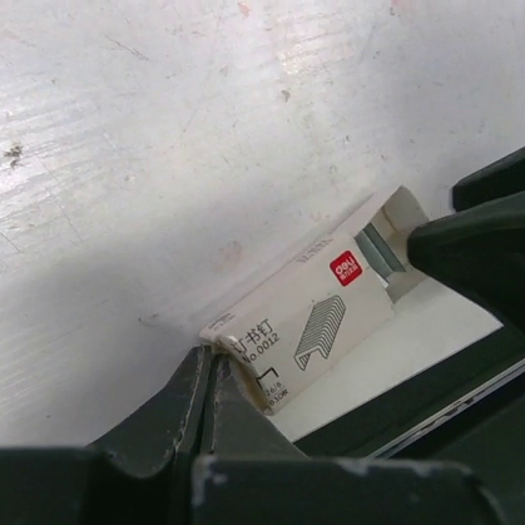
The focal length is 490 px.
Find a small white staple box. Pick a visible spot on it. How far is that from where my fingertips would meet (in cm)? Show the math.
Where the fingertips would meet: at (211, 363), depth ≈ 14.9 cm
Small white staple box: at (326, 300), depth ≈ 14.6 cm
Forward = object depth - fingertip depth = 14.6 - 14.9 = -0.3 cm
Right of the fingertips ≈ 3.4 cm
Down from the fingertips ≈ -1.9 cm
Total distance = √(forward² + right² + down²) = √((-0.3)² + 3.4² + (-1.9)²) = 3.9 cm
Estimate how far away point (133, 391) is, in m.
0.147
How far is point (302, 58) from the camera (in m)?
0.152
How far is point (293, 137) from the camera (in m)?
0.154
